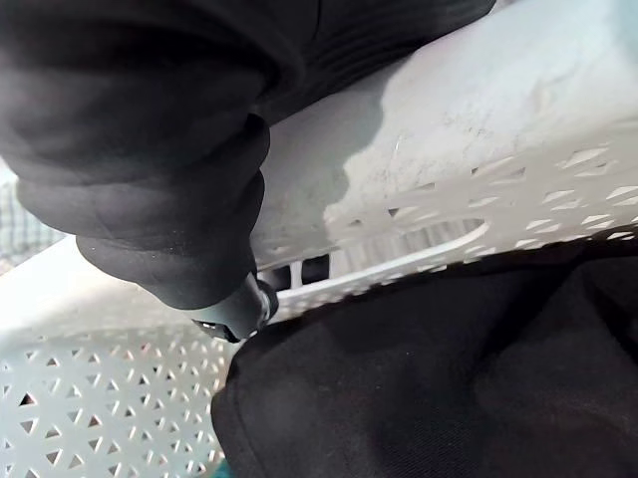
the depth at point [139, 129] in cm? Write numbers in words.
Four centimetres
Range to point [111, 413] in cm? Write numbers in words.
Eighteen centimetres
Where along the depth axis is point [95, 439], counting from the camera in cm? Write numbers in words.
Seventeen centimetres
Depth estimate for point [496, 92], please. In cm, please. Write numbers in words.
Seven centimetres
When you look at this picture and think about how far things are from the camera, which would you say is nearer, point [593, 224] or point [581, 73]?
Point [581, 73]
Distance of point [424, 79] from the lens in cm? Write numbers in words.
Seven centimetres
